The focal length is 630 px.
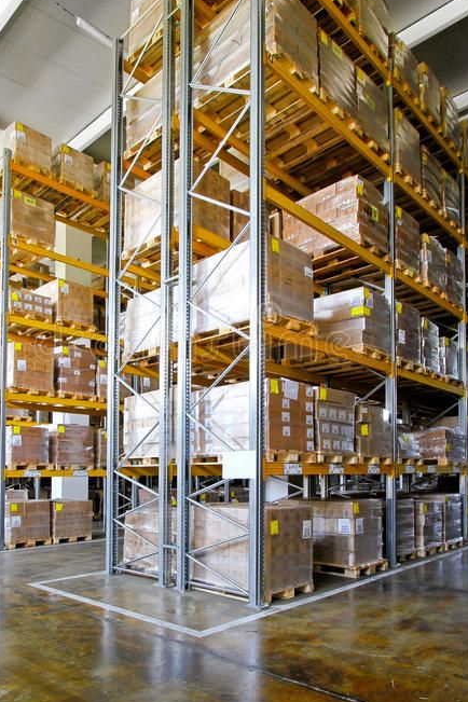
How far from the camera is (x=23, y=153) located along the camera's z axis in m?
9.36

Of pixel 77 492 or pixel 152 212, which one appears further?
pixel 77 492

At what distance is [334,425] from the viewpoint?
21.9 ft

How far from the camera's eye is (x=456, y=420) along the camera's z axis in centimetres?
1005

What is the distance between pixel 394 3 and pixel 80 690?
9882mm

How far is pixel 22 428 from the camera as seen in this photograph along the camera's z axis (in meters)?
9.24

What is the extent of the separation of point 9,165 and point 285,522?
6.72 meters

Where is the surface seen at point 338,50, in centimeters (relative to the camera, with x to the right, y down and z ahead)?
(118, -342, 706)

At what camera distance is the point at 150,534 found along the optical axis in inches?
263

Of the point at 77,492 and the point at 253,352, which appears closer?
the point at 253,352

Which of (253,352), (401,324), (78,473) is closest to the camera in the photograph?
(253,352)

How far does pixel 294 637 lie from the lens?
459 cm

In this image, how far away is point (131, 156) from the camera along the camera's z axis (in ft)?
24.7

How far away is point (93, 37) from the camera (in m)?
9.47

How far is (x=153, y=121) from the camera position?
7.11m

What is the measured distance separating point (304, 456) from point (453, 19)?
7.05 metres

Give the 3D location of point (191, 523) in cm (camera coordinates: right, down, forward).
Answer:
(-41, 166, 606)

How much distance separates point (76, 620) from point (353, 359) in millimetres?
3907

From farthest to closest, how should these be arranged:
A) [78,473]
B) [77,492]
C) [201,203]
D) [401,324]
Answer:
1. [77,492]
2. [78,473]
3. [401,324]
4. [201,203]

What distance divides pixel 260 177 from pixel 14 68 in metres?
7.15

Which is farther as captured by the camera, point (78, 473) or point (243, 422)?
point (78, 473)

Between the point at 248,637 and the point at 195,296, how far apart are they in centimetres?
321

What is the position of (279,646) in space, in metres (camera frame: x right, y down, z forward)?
(0.31, 2.02, 4.38)
